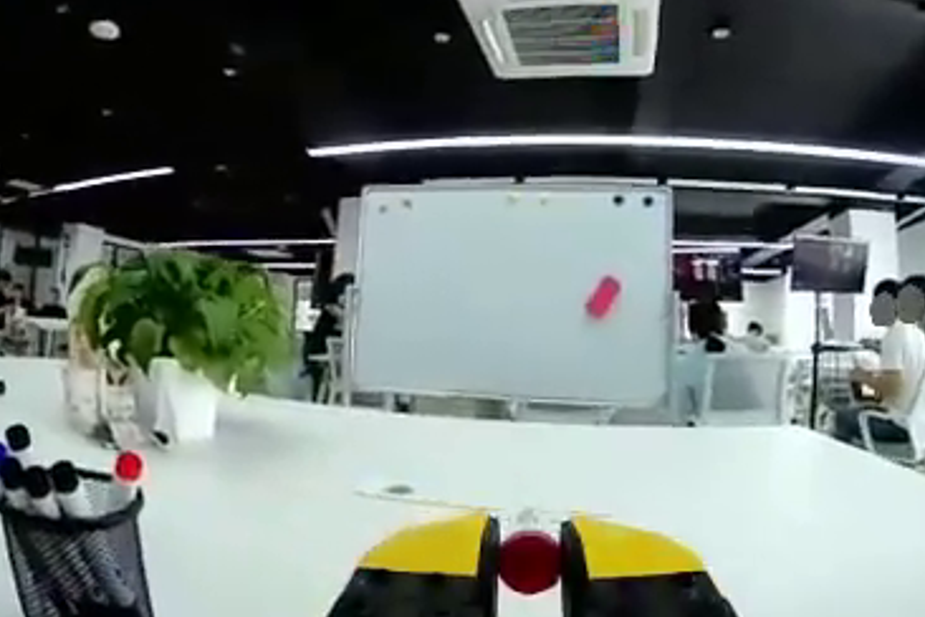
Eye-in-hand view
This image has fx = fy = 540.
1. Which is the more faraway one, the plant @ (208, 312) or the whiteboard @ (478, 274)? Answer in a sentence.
The more distant is the whiteboard.
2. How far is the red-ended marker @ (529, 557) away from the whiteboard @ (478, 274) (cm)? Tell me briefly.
Just about 137.9 cm.
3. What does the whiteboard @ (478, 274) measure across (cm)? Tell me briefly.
Approximately 58.9 cm.
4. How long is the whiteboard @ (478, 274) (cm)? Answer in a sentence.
My estimate is 88.9 cm.
